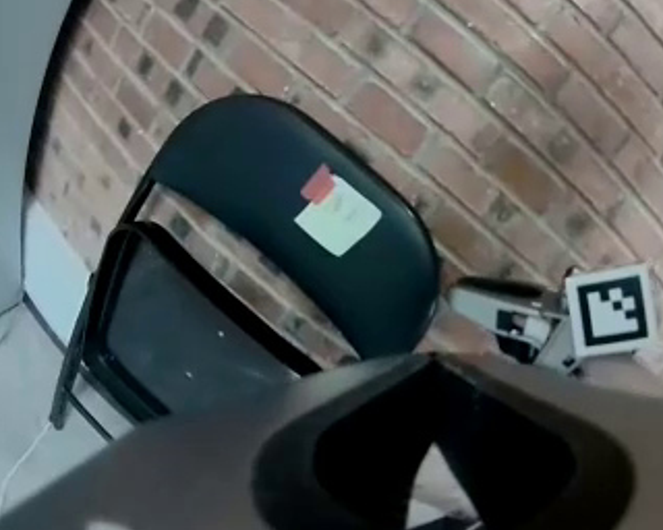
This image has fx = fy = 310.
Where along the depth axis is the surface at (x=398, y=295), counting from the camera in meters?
0.395 metres
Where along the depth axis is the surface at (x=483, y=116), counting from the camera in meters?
0.313 metres
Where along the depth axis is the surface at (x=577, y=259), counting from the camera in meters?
0.349 metres
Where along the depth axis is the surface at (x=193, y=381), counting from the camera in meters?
0.620 metres
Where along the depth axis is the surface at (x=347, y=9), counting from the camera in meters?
0.310 metres
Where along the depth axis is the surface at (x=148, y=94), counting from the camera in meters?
0.455 metres
